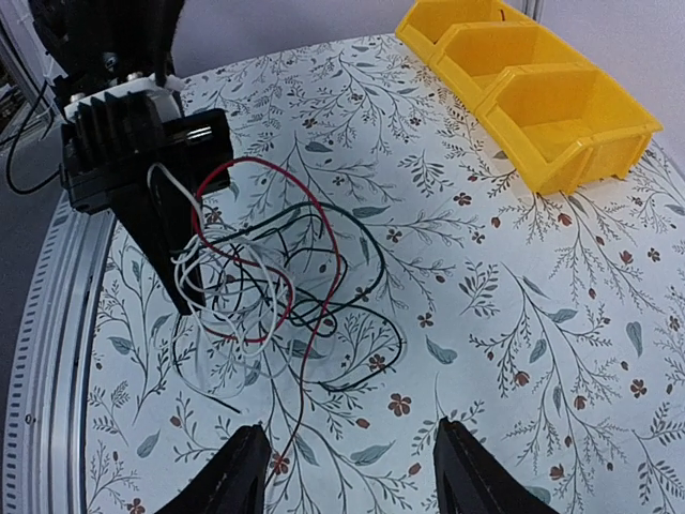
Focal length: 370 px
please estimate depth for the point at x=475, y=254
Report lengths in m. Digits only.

0.301

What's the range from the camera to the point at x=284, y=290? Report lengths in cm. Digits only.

30.1

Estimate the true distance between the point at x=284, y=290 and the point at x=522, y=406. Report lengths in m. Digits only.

0.210

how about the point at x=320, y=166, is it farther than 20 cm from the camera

Yep

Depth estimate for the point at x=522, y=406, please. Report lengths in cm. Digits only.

22.8

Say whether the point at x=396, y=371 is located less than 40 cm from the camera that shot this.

Yep

